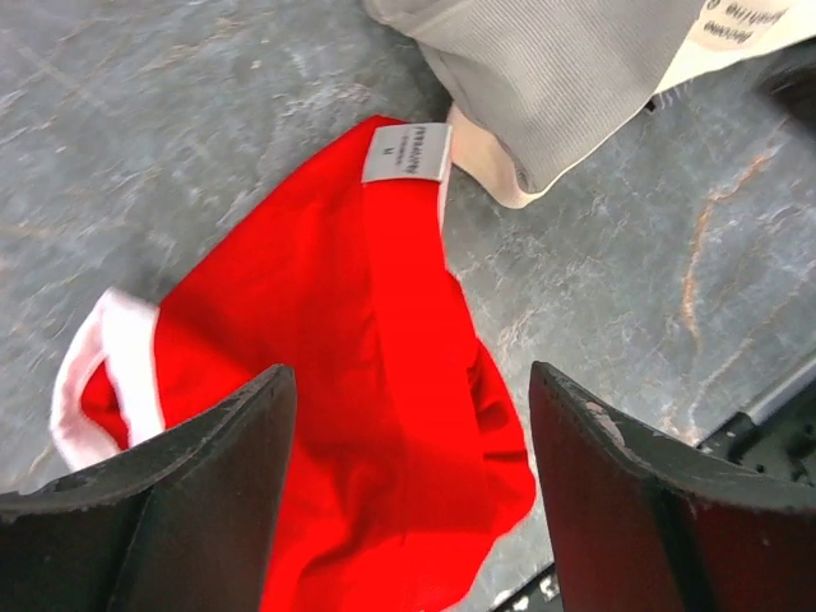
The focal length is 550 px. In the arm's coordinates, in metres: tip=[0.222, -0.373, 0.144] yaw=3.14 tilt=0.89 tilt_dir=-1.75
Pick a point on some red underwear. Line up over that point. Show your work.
Red underwear: pixel (379, 358)
Spot straight below the gripper: (367, 348)
Gap right in the picture ≈ 0.005 m
Gap up in the picture ≈ -0.005 m
Picture right, in the arm's axes = (cos(yaw), sin(yaw)) = (cos(3.14), sin(3.14)) = (-1.000, 0.002)
Picture up, in the arm's axes = (-sin(yaw), cos(yaw)) = (-0.002, -1.000)
Move = gap right × picture right + gap up × picture up = 0.005 × (-1.000, 0.002) + (-0.005) × (-0.002, -1.000) = (-0.005, 0.005) m
Goal = tip + move = (0.222, -0.373) + (-0.005, 0.005) = (0.217, -0.368) m
Distance to move = √((-0.005)² + 0.005²) = 0.007 m
Already lined up (within 0.02 m)? 0.007 < 0.02, so yes
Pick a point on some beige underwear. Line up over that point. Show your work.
Beige underwear: pixel (559, 77)
Spot straight below the gripper: (367, 348)
Gap right in the picture ≈ 0.081 m
Gap up in the picture ≈ 0.116 m
Picture right, in the arm's axes = (cos(yaw), sin(yaw)) = (cos(3.14), sin(3.14)) = (-1.000, 0.002)
Picture up, in the arm's axes = (-sin(yaw), cos(yaw)) = (-0.002, -1.000)
Move = gap right × picture right + gap up × picture up = 0.081 × (-1.000, 0.002) + 0.116 × (-0.002, -1.000) = (-0.081, -0.116) m
Goal = tip + move = (0.222, -0.373) + (-0.081, -0.116) = (0.141, -0.489) m
Distance to move = √((-0.081)² + (-0.116)²) = 0.141 m
Already lined up (within 0.02 m)? 0.141 ≥ 0.02, so no
